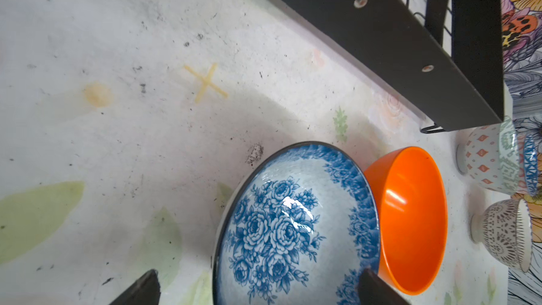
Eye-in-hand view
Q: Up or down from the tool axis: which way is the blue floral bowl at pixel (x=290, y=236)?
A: Down
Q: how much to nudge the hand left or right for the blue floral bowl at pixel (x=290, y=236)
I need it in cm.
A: Right: 2.3 centimeters
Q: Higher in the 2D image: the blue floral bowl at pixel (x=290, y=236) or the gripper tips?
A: The blue floral bowl at pixel (x=290, y=236)
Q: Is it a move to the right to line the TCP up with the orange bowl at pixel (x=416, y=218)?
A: Yes
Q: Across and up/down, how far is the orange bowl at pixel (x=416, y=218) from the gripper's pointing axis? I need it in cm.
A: Right: 15.9 centimeters and down: 4.9 centimeters
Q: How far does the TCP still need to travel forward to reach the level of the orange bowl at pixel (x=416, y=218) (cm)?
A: Approximately 10.0 centimeters
